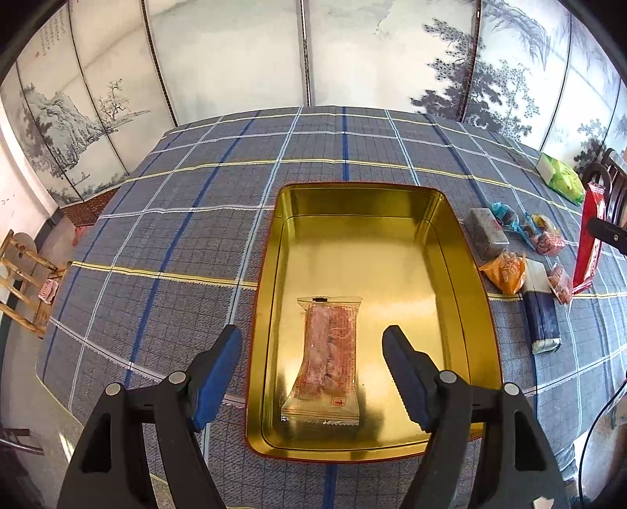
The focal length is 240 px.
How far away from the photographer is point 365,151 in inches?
14.10

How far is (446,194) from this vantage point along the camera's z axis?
29.5 centimetres

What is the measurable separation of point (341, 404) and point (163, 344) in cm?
17.4

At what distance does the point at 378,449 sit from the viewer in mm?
139

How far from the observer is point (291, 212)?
259 millimetres

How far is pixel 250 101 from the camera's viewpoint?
62.7 cm

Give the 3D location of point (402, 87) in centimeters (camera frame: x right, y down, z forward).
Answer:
(26.9, -53.4, 53.6)

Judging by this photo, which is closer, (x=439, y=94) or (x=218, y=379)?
(x=218, y=379)

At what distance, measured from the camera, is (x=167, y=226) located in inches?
11.25

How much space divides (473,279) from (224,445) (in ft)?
0.81

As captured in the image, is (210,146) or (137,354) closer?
(137,354)

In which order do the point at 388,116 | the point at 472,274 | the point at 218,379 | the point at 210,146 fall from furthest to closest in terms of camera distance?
the point at 388,116 > the point at 210,146 > the point at 472,274 > the point at 218,379

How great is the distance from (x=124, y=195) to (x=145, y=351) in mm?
345

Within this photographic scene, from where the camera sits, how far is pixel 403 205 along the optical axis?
0.25 m

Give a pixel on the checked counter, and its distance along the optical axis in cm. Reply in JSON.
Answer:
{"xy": [176, 219], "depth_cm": 29.3}

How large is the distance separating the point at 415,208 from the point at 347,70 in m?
0.57

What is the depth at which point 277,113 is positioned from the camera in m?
0.48

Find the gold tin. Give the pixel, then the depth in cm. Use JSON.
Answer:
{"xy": [376, 203], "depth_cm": 25.2}

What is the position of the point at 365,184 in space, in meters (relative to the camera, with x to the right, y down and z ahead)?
(0.054, -0.084, 0.233)
